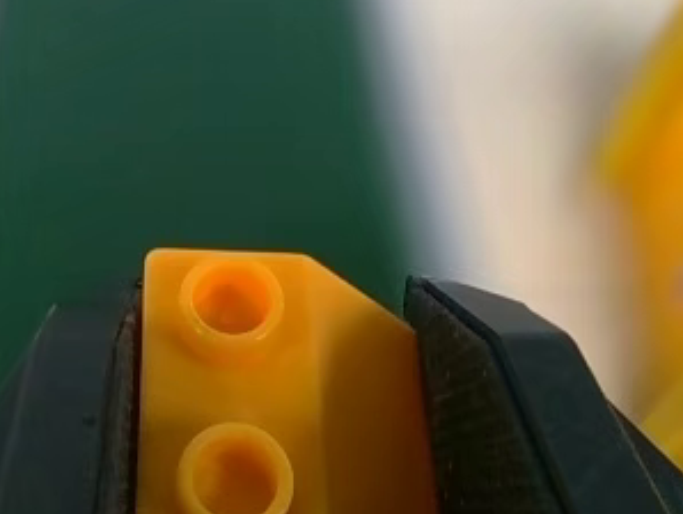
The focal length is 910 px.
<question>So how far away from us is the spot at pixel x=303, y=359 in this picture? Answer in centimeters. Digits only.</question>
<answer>9.4</answer>
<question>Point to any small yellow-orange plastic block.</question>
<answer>x=285, y=473</answer>
